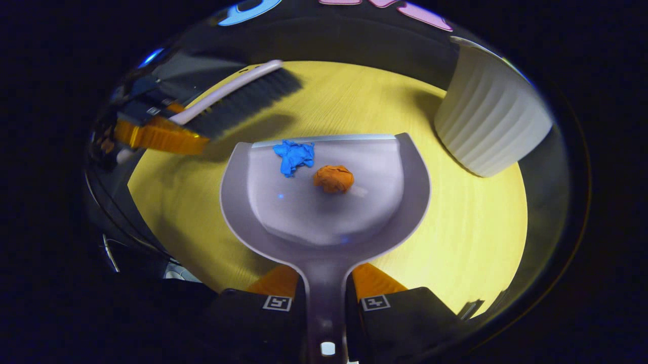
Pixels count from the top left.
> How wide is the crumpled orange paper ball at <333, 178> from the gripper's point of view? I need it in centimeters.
3.8 cm.
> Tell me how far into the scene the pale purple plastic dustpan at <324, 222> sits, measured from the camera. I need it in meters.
0.144 m.
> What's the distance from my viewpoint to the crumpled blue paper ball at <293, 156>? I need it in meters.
0.164 m.
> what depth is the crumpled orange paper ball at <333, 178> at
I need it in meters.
0.148 m.
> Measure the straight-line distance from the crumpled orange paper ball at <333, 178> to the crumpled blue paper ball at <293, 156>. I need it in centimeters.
5.2 cm.
